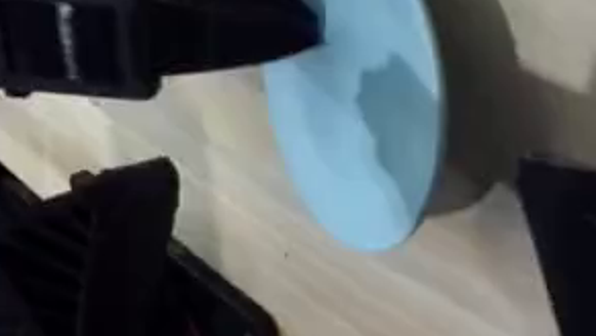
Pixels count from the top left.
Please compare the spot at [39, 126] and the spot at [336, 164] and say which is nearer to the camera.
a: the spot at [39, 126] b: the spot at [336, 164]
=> b
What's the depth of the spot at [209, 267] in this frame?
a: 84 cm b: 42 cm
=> b
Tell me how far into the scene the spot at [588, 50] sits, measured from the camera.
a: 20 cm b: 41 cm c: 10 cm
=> a
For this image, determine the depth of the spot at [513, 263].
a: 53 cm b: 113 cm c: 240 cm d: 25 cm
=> d
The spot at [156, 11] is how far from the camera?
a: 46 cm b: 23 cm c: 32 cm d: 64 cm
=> b
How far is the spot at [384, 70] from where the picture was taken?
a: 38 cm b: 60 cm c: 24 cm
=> c
